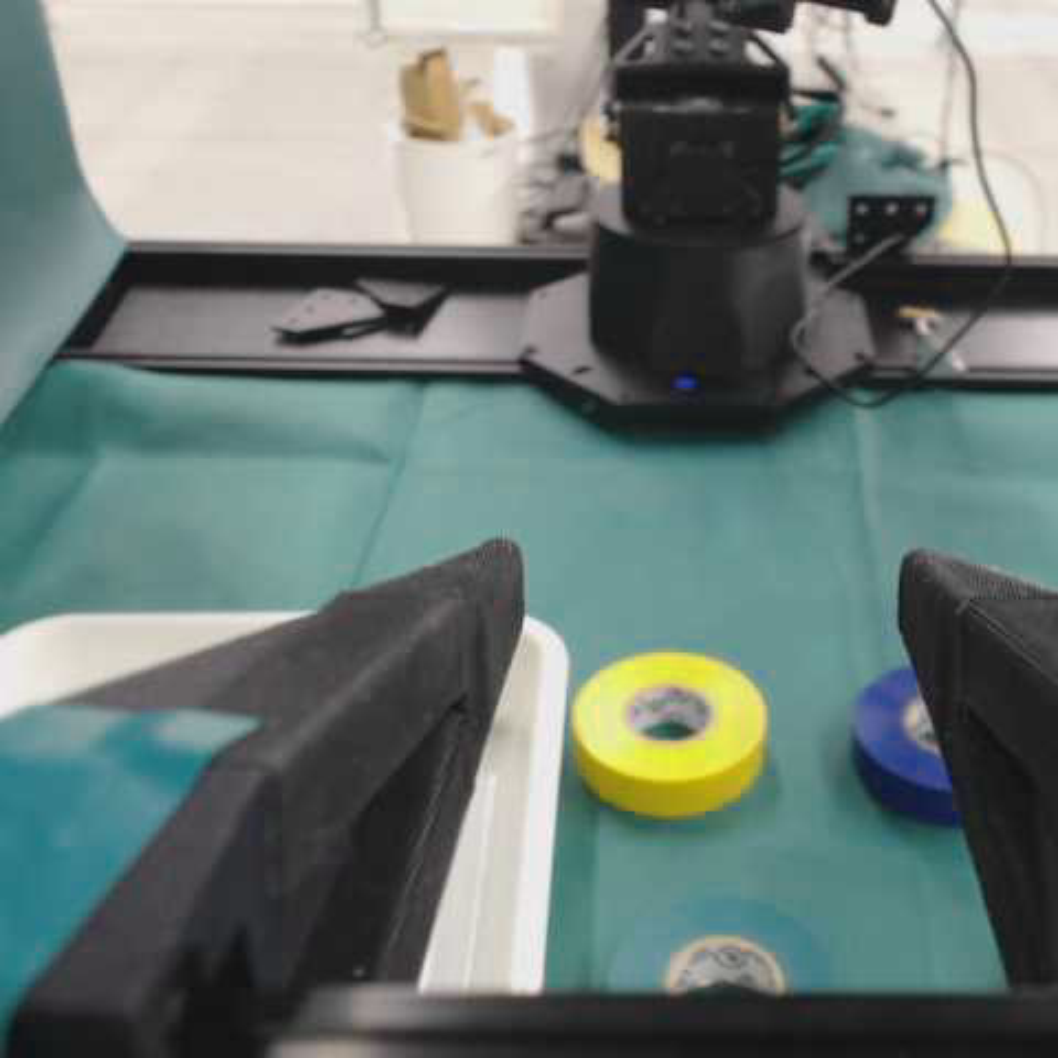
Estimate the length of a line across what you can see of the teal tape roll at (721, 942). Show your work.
Actual size ~ 6.4 cm
Edges: (622, 945), (818, 945)
Apparent size = 818 - 622 = 196 px
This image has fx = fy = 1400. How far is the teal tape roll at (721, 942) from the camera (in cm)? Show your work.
Distance from the camera = focal length * actual size / apparent size = 1400 * 6.4 / 196 = 45.7 cm
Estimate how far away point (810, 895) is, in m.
0.49
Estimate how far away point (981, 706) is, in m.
0.14
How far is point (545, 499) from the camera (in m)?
0.71
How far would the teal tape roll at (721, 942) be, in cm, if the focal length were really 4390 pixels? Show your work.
Distance from the camera = focal length * actual size / apparent size = 4390 * 6.4 / 196 = 143.3 cm
